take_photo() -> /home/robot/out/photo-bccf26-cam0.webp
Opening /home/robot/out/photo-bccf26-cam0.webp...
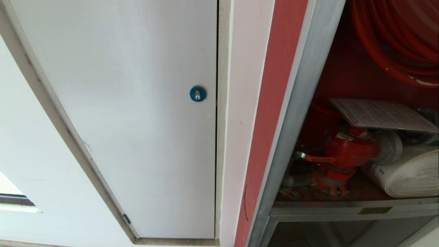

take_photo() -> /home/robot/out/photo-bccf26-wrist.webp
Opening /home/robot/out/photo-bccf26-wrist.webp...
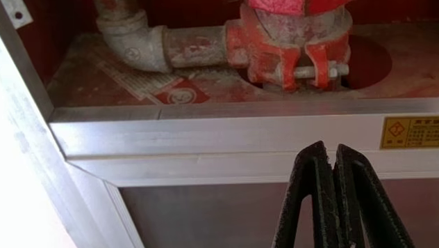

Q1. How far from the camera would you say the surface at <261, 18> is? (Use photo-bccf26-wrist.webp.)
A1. 37 centimetres

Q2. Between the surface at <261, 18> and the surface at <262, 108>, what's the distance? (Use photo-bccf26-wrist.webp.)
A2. 7 centimetres

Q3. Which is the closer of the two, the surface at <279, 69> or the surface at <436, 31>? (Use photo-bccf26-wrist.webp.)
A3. the surface at <279, 69>

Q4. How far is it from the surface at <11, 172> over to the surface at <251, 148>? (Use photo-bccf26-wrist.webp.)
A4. 53 centimetres

